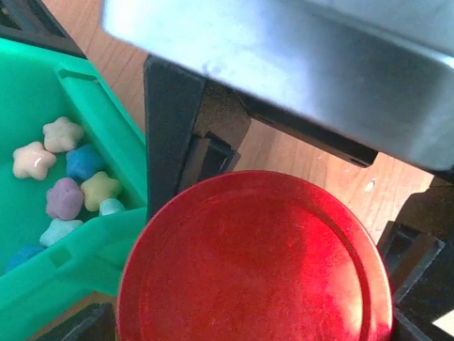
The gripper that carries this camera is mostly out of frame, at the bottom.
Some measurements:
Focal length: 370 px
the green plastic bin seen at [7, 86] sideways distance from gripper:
12.2 centimeters to the left
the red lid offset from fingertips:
0.2 centimeters to the right / 1.4 centimeters up / 0.6 centimeters back
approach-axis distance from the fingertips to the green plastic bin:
11.8 centimeters
